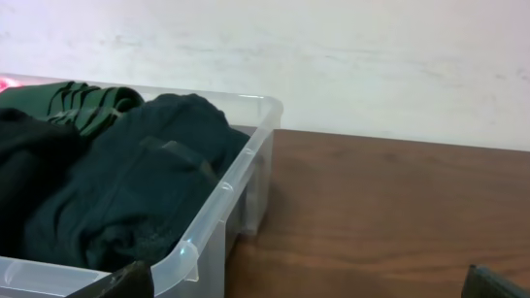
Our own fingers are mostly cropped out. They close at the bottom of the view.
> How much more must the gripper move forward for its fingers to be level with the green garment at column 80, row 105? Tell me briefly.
Something like 24.5 centimetres.
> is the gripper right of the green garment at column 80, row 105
Yes
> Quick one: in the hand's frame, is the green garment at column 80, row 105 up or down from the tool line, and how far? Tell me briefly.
Approximately 0.2 centimetres up.
